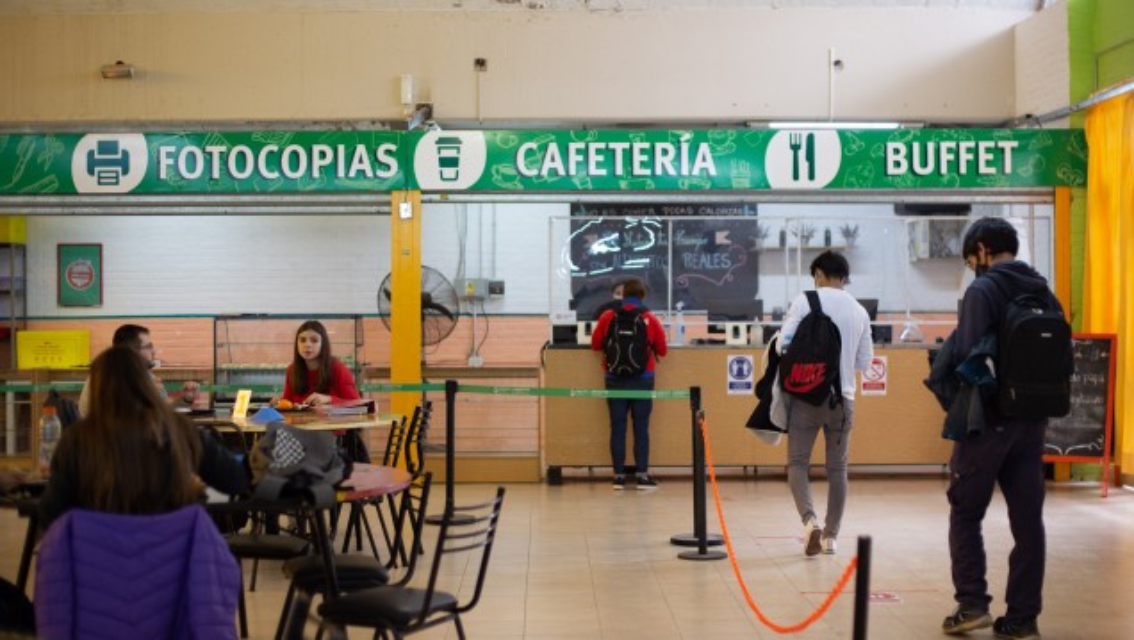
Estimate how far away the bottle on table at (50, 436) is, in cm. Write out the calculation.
Edges: (51, 405), (46, 475)
Real size ≈ 36.2 cm
Apparent size = √((51 - 46)² + (475 - 405)²) = 70 px
Focal length ≈ 1340 px
Depth = focal length · real size / apparent size = 1340 · 36.2 / 70 = 693.0 cm
